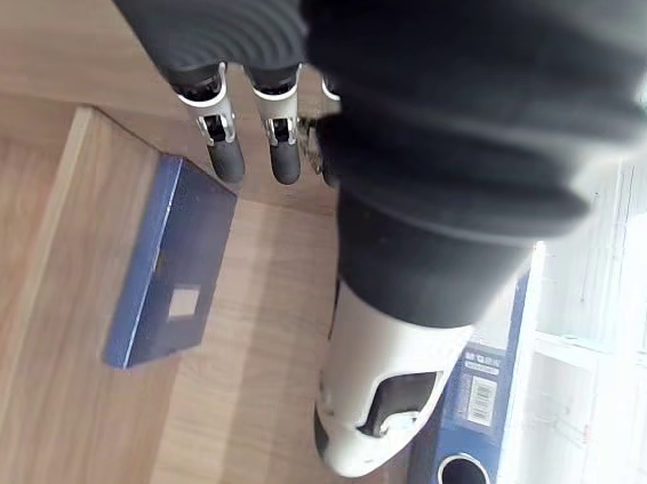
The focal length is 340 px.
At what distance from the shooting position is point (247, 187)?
1.816 ft

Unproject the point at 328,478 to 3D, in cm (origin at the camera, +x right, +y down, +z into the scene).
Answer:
(0.9, 38.5, 56.5)

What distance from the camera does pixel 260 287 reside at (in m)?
0.617

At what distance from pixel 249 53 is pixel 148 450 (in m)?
0.687

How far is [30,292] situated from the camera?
1.019 feet

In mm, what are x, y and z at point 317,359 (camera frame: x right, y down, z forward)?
(-10, 200, 590)

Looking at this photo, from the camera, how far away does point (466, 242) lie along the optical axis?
0.060 metres

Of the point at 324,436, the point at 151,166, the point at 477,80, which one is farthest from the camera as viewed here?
the point at 151,166

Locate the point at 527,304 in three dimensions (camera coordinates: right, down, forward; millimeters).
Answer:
(116, 35, 196)

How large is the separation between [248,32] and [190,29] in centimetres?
1.2

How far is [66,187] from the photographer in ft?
1.056

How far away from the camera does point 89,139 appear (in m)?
0.334

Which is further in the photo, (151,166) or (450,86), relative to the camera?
(151,166)

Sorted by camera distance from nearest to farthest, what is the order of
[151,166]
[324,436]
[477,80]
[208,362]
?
[477,80] < [324,436] < [151,166] < [208,362]

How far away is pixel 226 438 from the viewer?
591 mm

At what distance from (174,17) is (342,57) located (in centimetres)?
3.6

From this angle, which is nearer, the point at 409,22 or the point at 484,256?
the point at 409,22

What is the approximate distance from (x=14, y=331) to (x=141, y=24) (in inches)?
14.05

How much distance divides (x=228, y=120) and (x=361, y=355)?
0.129 m

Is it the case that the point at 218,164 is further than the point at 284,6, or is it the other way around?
the point at 218,164

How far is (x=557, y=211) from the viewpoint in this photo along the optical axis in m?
0.049

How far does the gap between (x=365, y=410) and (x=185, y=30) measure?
10.2cm

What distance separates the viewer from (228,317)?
0.617 metres
